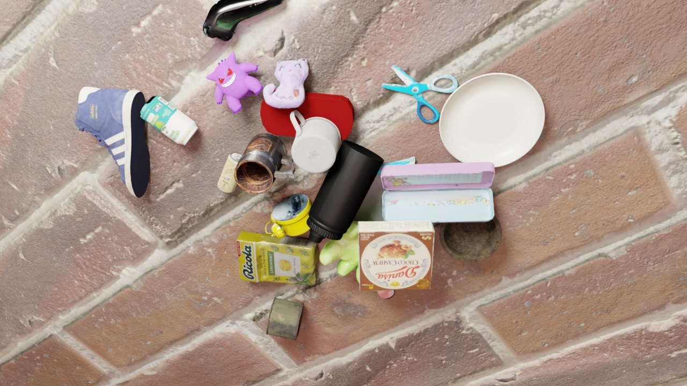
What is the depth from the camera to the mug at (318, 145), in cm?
88.6
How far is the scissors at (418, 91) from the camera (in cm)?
89.6
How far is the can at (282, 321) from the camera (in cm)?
118.4
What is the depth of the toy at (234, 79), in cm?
89.9
